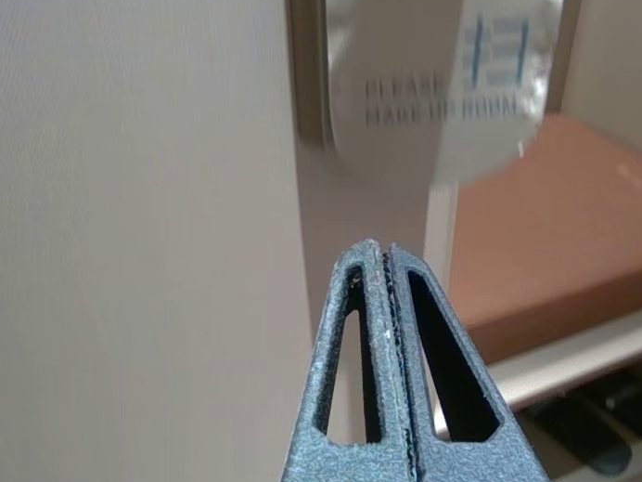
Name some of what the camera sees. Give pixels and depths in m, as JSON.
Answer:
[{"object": "sign", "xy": [447, 74], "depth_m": 0.255}]

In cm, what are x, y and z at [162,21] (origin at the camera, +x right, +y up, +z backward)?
(-6.6, 9.1, -25.8)

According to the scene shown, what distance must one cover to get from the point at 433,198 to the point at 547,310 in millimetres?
439

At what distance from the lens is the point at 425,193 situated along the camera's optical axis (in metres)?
0.369

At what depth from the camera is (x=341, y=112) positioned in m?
0.259

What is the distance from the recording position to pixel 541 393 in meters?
0.728

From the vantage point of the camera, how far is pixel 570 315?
2.506 feet

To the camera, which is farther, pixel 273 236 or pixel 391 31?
pixel 273 236

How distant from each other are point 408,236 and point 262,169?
0.114m

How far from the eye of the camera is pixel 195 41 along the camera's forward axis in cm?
26.8

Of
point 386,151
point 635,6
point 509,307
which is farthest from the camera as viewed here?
point 635,6

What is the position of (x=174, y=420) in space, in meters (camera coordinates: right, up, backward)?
(-0.089, -0.110, -0.362)

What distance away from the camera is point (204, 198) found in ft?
0.995

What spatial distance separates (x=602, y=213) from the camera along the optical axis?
87.9cm

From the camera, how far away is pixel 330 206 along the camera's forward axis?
1.116 feet

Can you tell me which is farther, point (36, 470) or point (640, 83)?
point (640, 83)

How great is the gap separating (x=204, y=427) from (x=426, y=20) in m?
0.269

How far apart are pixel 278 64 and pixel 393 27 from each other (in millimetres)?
68
